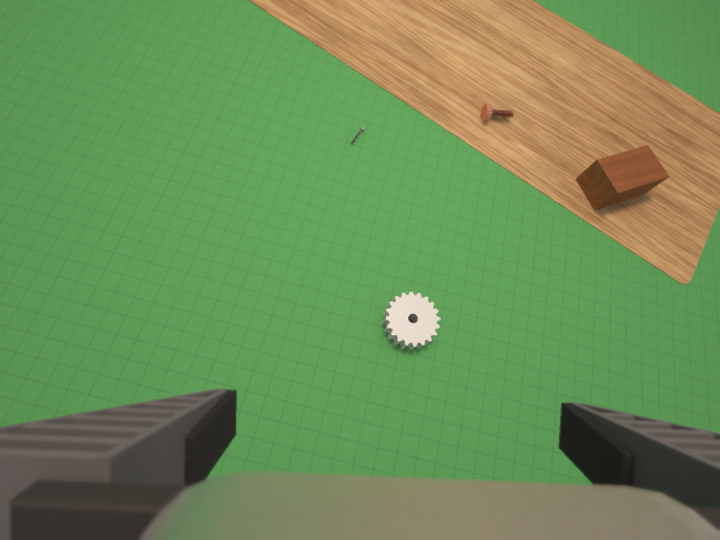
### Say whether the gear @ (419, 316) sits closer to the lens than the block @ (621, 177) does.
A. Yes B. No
A.

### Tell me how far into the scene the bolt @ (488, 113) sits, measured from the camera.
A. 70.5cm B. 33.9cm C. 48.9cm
C.

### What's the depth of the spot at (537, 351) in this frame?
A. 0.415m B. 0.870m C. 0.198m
A.

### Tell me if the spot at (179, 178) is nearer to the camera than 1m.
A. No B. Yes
B.

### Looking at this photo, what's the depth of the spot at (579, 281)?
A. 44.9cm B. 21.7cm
A.

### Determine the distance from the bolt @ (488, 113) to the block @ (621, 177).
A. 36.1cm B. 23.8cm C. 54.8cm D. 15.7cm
D.

